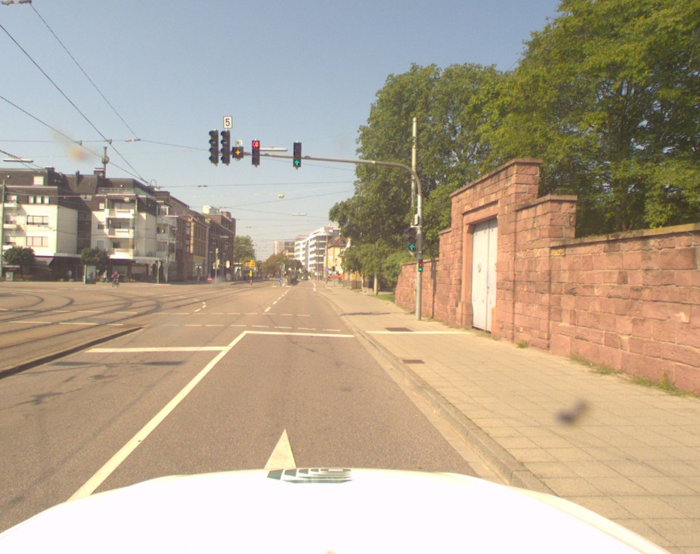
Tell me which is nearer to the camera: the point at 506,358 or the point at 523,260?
the point at 506,358

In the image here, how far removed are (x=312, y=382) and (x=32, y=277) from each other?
6548cm

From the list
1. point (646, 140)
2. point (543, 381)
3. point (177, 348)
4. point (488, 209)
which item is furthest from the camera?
point (646, 140)

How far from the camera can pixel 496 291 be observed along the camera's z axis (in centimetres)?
1220

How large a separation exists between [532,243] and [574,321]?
1995 mm

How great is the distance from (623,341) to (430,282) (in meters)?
11.4

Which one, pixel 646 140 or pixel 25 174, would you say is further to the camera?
pixel 25 174

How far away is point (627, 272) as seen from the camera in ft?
24.7

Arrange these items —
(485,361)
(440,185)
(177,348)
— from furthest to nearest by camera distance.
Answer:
(440,185), (177,348), (485,361)

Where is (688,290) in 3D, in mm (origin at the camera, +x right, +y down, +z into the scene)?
(3900, 158, 6400)

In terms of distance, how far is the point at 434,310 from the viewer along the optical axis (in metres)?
18.2

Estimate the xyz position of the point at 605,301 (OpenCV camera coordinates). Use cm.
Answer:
(374, 36, 803)

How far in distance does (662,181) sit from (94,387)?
13.8 m

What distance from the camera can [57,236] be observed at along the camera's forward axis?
6486cm

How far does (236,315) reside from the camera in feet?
60.5

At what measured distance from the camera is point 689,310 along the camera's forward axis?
6.40 m

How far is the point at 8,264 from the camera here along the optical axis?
59.1 meters

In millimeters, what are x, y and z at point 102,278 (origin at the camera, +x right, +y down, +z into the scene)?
(-33911, 220, 66624)

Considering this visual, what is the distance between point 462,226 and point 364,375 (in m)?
8.20

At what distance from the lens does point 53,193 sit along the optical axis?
64.3 meters

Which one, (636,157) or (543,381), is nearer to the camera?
(543,381)

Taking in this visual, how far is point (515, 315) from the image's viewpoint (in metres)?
11.2

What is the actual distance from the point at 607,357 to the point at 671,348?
1396 mm
